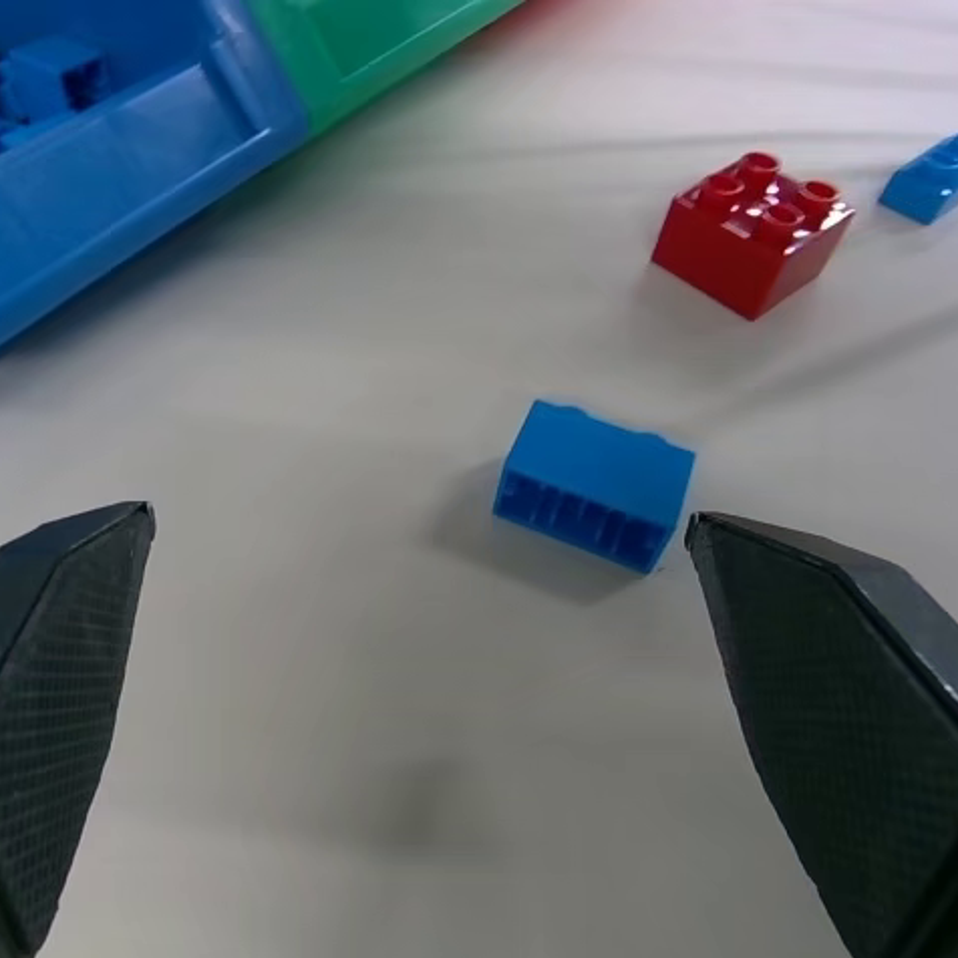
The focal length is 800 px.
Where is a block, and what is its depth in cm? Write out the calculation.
Pixel: (751, 232)
Opposite edges: (686, 190), (820, 270)
Size in pixels = √((820 - 686)² + (270 - 190)²) = 156 px
True size ≈ 4.0 cm
Depth = focal length × true size / size in pixels = 800 × 4.0 / 156 = 20.5 cm
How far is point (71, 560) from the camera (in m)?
0.076
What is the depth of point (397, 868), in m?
0.115
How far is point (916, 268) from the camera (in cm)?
20.9
